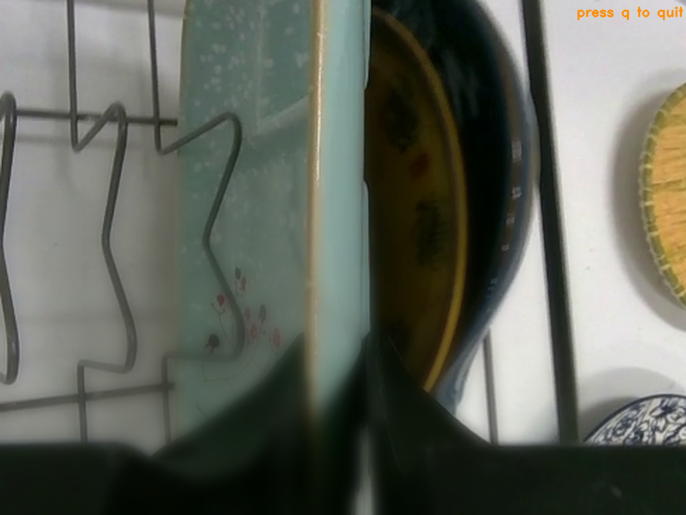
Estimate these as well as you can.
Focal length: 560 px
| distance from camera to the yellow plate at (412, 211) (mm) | 157 |
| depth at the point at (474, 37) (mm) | 139 |
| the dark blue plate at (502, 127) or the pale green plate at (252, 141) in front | dark blue plate |
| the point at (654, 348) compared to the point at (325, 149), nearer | point at (325, 149) |
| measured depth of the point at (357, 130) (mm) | 114 |
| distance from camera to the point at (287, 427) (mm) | 84 |
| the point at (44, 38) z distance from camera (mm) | 240 |
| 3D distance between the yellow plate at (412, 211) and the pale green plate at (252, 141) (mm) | 56 |
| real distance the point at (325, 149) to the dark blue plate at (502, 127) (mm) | 54 |
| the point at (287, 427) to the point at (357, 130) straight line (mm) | 61 |
